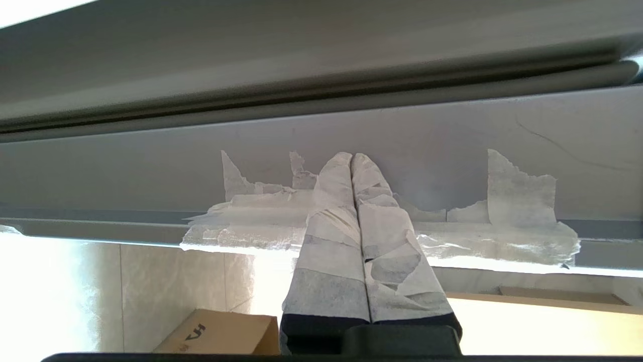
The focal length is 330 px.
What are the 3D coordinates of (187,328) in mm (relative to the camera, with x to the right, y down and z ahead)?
(-534, 591, 1343)

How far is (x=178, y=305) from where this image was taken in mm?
1477

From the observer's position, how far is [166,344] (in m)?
1.29

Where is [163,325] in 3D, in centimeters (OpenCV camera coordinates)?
(-65.5, 60.0, 139.7)

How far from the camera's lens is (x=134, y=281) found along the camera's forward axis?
1.29 m

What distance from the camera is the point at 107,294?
1183 mm

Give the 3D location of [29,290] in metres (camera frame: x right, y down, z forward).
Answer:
(-0.843, 0.316, 0.969)

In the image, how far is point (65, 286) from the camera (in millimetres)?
1056

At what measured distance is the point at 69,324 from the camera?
1.05 m

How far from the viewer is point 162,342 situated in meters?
1.34

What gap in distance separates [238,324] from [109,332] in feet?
1.47

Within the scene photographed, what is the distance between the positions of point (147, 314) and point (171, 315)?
12.5 cm

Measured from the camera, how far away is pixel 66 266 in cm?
106.5

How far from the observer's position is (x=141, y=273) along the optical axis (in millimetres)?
1324
